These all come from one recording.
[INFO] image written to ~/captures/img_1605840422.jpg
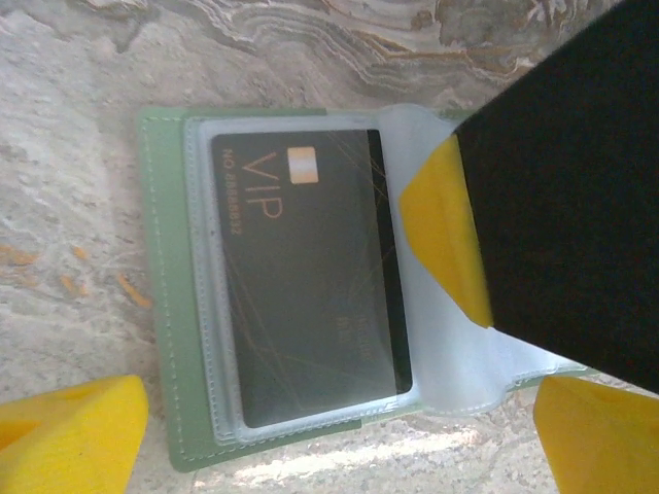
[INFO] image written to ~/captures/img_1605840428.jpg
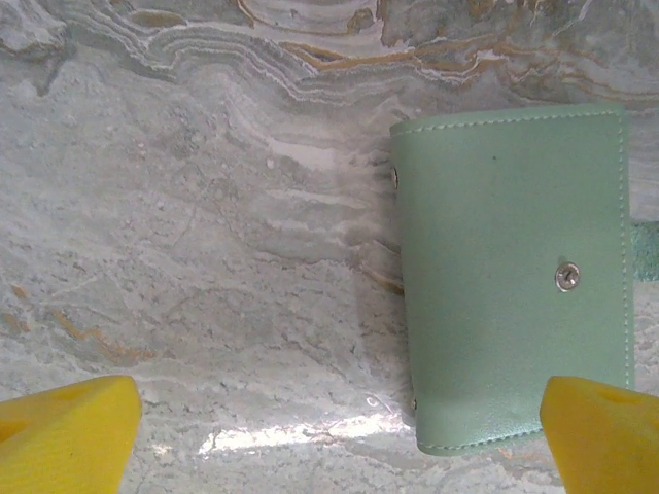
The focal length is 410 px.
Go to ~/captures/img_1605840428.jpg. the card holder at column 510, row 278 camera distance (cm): 12.2
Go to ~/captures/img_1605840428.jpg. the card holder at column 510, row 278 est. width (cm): 7.5
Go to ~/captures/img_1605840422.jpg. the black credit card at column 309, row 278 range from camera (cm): 12.2
